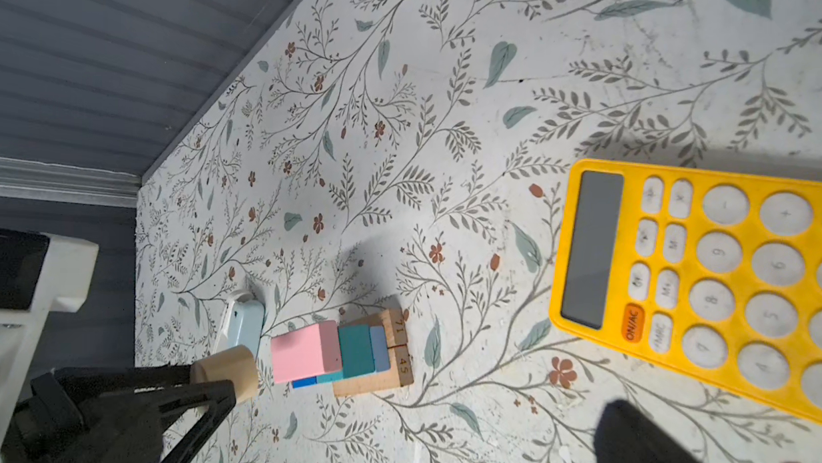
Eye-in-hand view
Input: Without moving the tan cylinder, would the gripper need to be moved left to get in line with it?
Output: Yes.
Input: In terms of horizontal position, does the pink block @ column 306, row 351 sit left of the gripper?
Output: Yes.
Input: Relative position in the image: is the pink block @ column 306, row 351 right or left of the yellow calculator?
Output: Left.
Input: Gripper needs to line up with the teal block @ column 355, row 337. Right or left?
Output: Left.
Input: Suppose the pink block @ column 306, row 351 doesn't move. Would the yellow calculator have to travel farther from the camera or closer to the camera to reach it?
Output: Farther.
